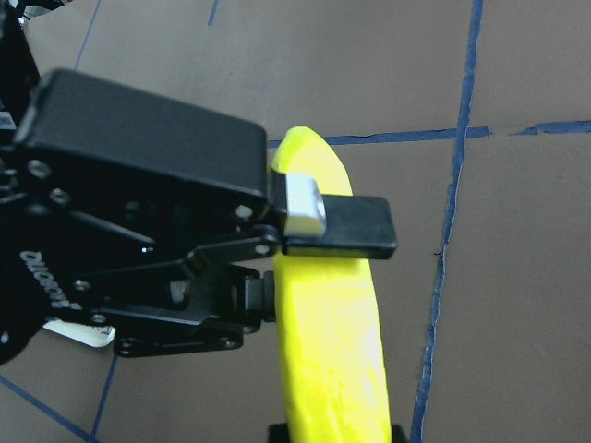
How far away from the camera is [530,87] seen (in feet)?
1.181

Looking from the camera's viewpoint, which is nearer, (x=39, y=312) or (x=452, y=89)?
(x=39, y=312)

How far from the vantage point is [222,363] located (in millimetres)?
458

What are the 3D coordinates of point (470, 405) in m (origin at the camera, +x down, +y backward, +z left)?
(0.139, -0.318, -0.130)

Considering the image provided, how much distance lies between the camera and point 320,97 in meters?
0.487

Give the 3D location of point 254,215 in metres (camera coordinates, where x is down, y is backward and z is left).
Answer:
(-0.001, -0.125, 0.012)

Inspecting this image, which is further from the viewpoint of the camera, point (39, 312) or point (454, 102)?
point (454, 102)

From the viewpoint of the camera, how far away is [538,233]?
325 millimetres

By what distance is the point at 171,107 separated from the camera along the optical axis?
0.121m

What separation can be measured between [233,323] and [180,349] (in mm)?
31

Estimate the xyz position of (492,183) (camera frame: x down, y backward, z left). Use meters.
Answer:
(-0.031, -0.355, -0.163)

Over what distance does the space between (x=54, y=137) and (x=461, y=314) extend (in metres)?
0.318

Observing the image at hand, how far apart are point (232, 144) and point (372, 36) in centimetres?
40.4

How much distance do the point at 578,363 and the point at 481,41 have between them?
0.286m

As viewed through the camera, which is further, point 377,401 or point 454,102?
point 454,102

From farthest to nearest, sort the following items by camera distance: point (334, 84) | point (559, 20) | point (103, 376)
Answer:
point (103, 376) → point (334, 84) → point (559, 20)

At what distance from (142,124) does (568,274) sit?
0.313 m

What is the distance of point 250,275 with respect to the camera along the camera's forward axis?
0.174 meters

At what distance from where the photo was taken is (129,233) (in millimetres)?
126

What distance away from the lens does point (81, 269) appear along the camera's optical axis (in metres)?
0.137

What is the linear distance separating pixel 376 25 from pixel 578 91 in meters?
0.221

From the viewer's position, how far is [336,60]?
1.606 ft

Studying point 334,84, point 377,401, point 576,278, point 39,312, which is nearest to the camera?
point 377,401
